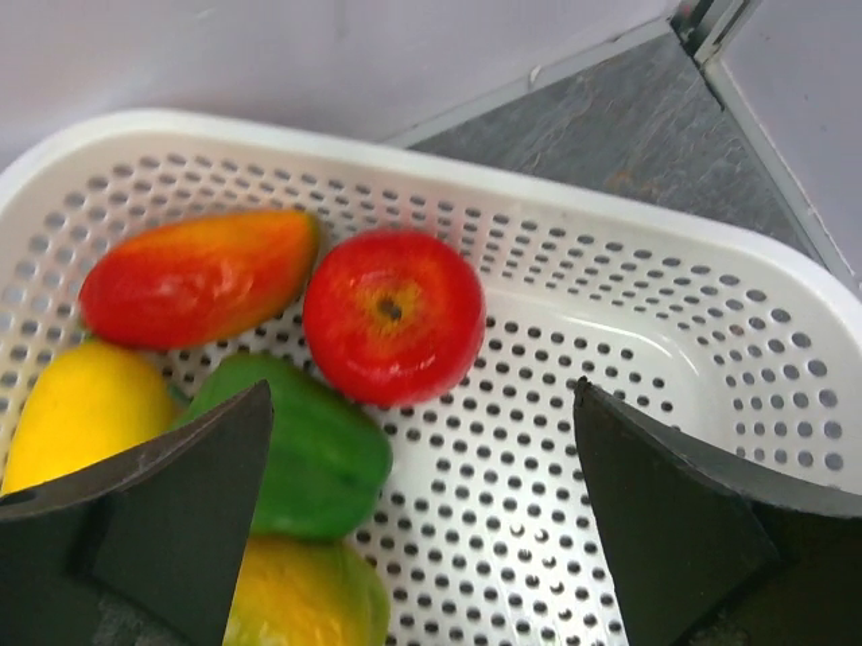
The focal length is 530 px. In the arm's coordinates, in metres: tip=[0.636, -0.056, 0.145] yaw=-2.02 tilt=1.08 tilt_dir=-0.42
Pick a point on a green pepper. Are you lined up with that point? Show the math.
Green pepper: pixel (303, 458)
Where the gripper would land, going straight down: (434, 416)
Gap right in the picture ~ -0.050 m
Gap up in the picture ~ -0.019 m
Picture right, in the arm's axes = (cos(yaw), sin(yaw)) = (cos(-2.02), sin(-2.02)) = (-0.434, -0.901)
Picture up, in the arm's axes = (-sin(yaw), cos(yaw)) = (0.901, -0.434)
Move = gap right * picture right + gap up * picture up = -0.050 * (-0.434, -0.901) + (-0.019) * (0.901, -0.434) = (0.005, 0.053) m
Goal = tip + move = (0.636, -0.056) + (0.005, 0.053) = (0.641, -0.003) m
Length of the move = sqrt(0.005**2 + 0.053**2) = 0.053 m
Lined up (within 0.02 m)? 0.053 >= 0.02, so no
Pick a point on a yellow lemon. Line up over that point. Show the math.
Yellow lemon: pixel (74, 409)
Where the gripper would land, going straight down: (434, 416)
Gap right in the picture ~ -0.150 m
Gap up in the picture ~ 0.001 m
Picture right, in the arm's axes = (cos(yaw), sin(yaw)) = (cos(-2.02), sin(-2.02)) = (-0.434, -0.901)
Picture up, in the arm's axes = (-sin(yaw), cos(yaw)) = (0.901, -0.434)
Move = gap right * picture right + gap up * picture up = -0.150 * (-0.434, -0.901) + 0.001 * (0.901, -0.434) = (0.066, 0.135) m
Goal = tip + move = (0.636, -0.056) + (0.066, 0.135) = (0.702, 0.079) m
Length of the move = sqrt(0.066**2 + 0.135**2) = 0.150 m
Lined up already (within 0.02 m)? 0.150 >= 0.02, so no
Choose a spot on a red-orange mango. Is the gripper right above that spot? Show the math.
Red-orange mango: pixel (194, 276)
Where the gripper would land, going straight down: (434, 416)
Gap right in the picture ~ -0.101 m
Gap up in the picture ~ 0.057 m
Picture right, in the arm's axes = (cos(yaw), sin(yaw)) = (cos(-2.02), sin(-2.02)) = (-0.434, -0.901)
Picture up, in the arm's axes = (-sin(yaw), cos(yaw)) = (0.901, -0.434)
Move = gap right * picture right + gap up * picture up = -0.101 * (-0.434, -0.901) + 0.057 * (0.901, -0.434) = (0.095, 0.066) m
Goal = tip + move = (0.636, -0.056) + (0.095, 0.066) = (0.731, 0.010) m
Length of the move = sqrt(0.095**2 + 0.066**2) = 0.116 m
Lined up (within 0.02 m)? 0.116 >= 0.02, so no
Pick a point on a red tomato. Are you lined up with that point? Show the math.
Red tomato: pixel (392, 316)
Where the gripper would land, going straight down: (434, 416)
Gap right in the picture ~ -0.014 m
Gap up in the picture ~ 0.036 m
Picture right, in the arm's axes = (cos(yaw), sin(yaw)) = (cos(-2.02), sin(-2.02)) = (-0.434, -0.901)
Picture up, in the arm's axes = (-sin(yaw), cos(yaw)) = (0.901, -0.434)
Move = gap right * picture right + gap up * picture up = -0.014 * (-0.434, -0.901) + 0.036 * (0.901, -0.434) = (0.039, -0.003) m
Goal = tip + move = (0.636, -0.056) + (0.039, -0.003) = (0.675, -0.059) m
Length of the move = sqrt(0.039**2 + (-0.003)**2) = 0.039 m
Lined up (within 0.02 m)? 0.039 >= 0.02, so no
